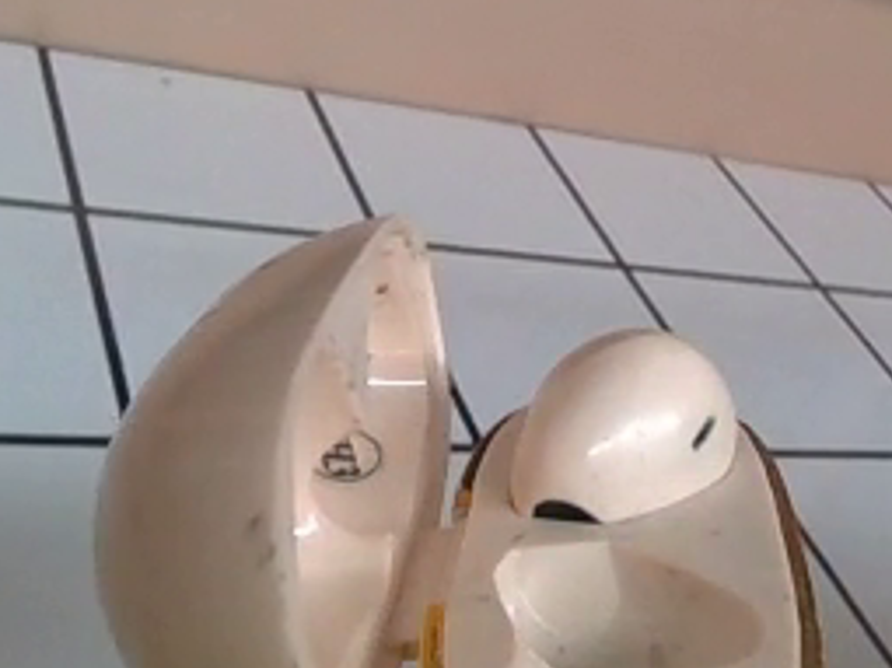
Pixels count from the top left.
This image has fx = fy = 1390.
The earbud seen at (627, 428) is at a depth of 0.09 m.
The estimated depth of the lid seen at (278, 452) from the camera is 0.07 m.
